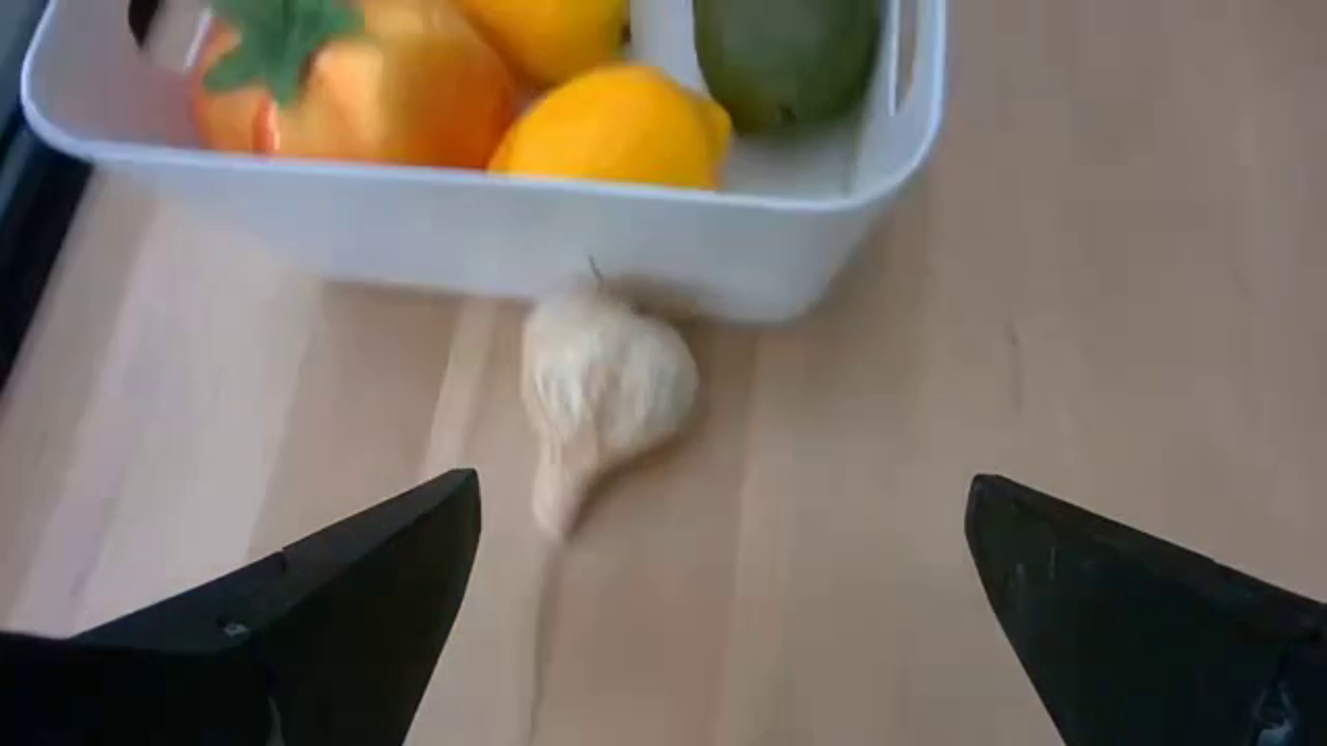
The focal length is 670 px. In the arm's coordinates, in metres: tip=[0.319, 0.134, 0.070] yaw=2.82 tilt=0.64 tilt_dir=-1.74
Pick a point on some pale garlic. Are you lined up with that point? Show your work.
Pale garlic: at (602, 394)
Where the gripper would land if it went straight down: (739, 530)
Gap right in the image ≈ -0.031 m
Gap up in the image ≈ 0.030 m
Image right, in the arm's axes = (cos(yaw), sin(yaw)) = (cos(2.82), sin(2.82)) = (-0.949, 0.316)
Image up, in the arm's axes = (-sin(yaw), cos(yaw)) = (-0.316, -0.949)
Move = gap right × image right + gap up × image up = -0.031 × (-0.949, 0.316) + 0.030 × (-0.316, -0.949) = (0.020, -0.038) m
Goal = tip + move = (0.319, 0.134) + (0.020, -0.038) = (0.339, 0.096) m
Distance to move = √(0.020² + (-0.038)²) = 0.043 m
Lined up (within 0.02 m)? 0.043 ≥ 0.02, so no
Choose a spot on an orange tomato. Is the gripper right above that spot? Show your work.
Orange tomato: at (355, 83)
Where the gripper would land if it went straight down: (739, 530)
Gap right in the image ≈ -0.087 m
Gap up in the image ≈ 0.101 m
Image right, in the arm's axes = (cos(yaw), sin(yaw)) = (cos(2.82), sin(2.82)) = (-0.949, 0.316)
Image up, in the arm's axes = (-sin(yaw), cos(yaw)) = (-0.316, -0.949)
Move = gap right × image right + gap up × image up = -0.087 × (-0.949, 0.316) + 0.101 × (-0.316, -0.949) = (0.051, -0.123) m
Goal = tip + move = (0.319, 0.134) + (0.051, -0.123) = (0.370, 0.011) m
Distance to move = √(0.051² + (-0.123)²) = 0.133 m
Lined up (within 0.02 m)? 0.133 ≥ 0.02, so no
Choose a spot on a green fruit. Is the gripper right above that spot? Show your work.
Green fruit: at (784, 50)
Where the gripper would land if it went straight down: (739, 530)
Gap right in the image ≈ 0.016 m
Gap up in the image ≈ 0.119 m
Image right, in the arm's axes = (cos(yaw), sin(yaw)) = (cos(2.82), sin(2.82)) = (-0.949, 0.316)
Image up, in the arm's axes = (-sin(yaw), cos(yaw)) = (-0.316, -0.949)
Move = gap right × image right + gap up × image up = 0.016 × (-0.949, 0.316) + 0.119 × (-0.316, -0.949) = (-0.053, -0.108) m
Goal = tip + move = (0.319, 0.134) + (-0.053, -0.108) = (0.266, 0.026) m
Distance to move = √((-0.053)² + (-0.108)²) = 0.120 m
Lined up (within 0.02 m)? 0.120 ≥ 0.02, so no
